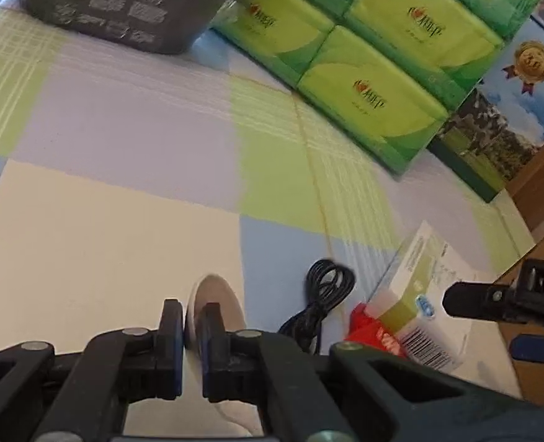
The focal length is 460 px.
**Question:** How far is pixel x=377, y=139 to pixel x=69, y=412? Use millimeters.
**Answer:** 390 mm

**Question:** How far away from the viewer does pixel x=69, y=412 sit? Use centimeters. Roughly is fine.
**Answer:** 6 cm

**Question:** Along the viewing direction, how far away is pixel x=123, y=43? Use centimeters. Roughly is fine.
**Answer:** 35 cm

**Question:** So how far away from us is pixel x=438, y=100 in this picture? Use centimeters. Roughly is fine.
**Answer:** 38 cm

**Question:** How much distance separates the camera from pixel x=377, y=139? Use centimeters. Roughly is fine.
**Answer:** 42 cm

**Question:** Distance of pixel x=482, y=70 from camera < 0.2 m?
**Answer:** no

